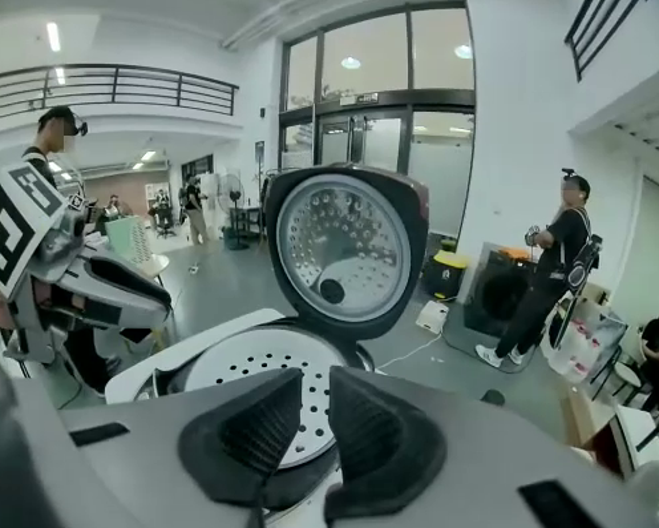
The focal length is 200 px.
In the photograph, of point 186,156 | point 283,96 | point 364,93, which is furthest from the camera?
point 186,156

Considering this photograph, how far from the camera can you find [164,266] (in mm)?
1045

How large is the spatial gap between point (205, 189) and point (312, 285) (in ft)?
16.742

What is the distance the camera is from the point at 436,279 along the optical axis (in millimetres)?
2382

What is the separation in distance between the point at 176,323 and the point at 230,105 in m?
4.684

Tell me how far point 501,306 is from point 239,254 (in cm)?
383.3

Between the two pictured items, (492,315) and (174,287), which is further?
(174,287)

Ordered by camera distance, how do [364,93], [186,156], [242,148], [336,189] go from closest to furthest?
[336,189]
[364,93]
[242,148]
[186,156]

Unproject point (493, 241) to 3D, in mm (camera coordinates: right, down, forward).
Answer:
(2064, -288, 2152)

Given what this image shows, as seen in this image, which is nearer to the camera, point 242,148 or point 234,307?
point 234,307

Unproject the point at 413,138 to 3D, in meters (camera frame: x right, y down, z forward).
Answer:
(1.241, -1.809, 2.557)

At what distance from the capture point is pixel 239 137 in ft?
12.719

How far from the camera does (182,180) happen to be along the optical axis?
5.333m

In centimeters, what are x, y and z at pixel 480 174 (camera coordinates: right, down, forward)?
(188.4, -110.4, 208.1)

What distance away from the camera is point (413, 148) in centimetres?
259.8

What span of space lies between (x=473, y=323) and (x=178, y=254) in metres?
4.712

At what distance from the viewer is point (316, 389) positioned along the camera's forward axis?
288mm

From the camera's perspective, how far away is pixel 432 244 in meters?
2.885

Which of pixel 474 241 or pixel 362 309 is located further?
pixel 474 241

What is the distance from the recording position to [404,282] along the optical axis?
0.251 meters

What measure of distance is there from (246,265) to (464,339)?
303.2cm

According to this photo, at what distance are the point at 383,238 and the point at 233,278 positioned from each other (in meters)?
2.729

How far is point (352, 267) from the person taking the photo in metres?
0.300
